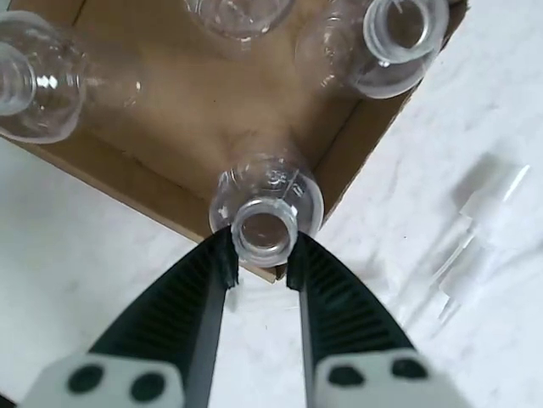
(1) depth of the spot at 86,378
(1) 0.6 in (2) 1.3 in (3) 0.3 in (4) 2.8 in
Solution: 4
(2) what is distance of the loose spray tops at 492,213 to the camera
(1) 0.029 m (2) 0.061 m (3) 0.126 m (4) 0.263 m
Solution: 4
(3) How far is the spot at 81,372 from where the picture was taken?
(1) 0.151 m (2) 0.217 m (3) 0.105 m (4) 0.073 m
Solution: 4
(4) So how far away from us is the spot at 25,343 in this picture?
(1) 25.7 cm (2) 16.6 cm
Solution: 1
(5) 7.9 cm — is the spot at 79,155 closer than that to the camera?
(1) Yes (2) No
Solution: 2
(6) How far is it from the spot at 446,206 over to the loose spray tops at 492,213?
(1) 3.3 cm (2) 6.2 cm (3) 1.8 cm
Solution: 1
